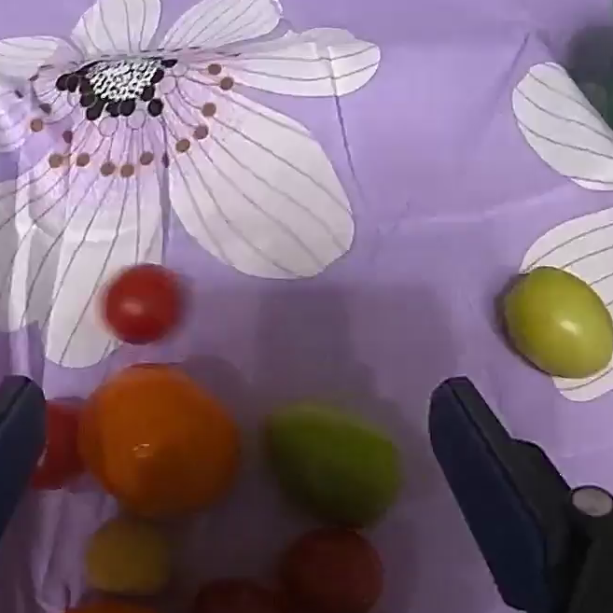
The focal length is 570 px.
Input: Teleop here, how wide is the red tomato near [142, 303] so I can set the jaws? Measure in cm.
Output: ~3.1 centimeters
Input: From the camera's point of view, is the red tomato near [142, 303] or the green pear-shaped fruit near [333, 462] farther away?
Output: The red tomato
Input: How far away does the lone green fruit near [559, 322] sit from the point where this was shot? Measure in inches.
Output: ~6.9 inches
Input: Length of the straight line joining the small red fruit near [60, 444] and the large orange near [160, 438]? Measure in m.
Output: ~0.040 meters
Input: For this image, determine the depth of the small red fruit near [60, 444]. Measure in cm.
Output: ~15.7 centimeters
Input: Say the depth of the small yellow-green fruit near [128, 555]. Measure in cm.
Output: ~13.9 centimeters
